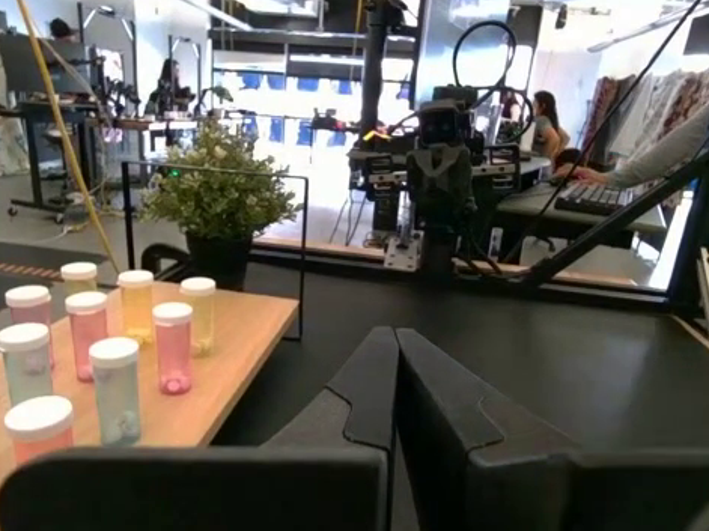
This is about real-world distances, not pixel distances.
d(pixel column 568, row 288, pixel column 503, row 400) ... 0.76 m
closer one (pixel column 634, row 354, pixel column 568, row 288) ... Pixel column 634, row 354
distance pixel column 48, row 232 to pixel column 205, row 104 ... 1.59 m
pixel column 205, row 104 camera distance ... 4.07 m
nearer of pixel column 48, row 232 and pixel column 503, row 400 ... Pixel column 503, row 400
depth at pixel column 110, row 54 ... 3.81 m
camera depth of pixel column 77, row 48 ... 3.63 m
